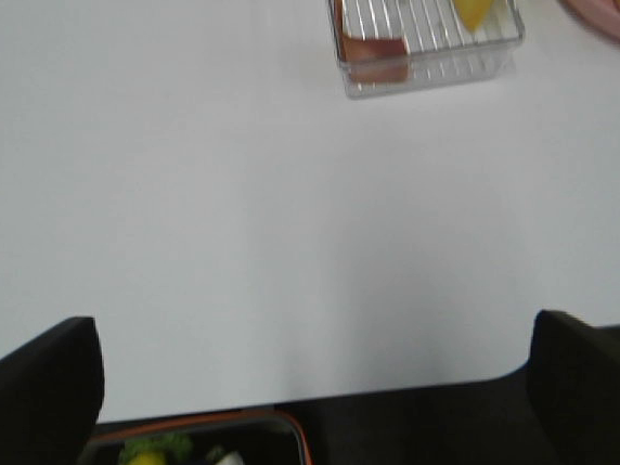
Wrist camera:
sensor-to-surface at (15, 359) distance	4 inches
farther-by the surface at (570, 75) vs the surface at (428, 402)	3 inches
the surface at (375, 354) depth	14 inches
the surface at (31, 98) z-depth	17 inches
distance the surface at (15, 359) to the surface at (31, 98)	16 inches
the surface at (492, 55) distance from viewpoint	15 inches
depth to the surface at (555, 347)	4 inches
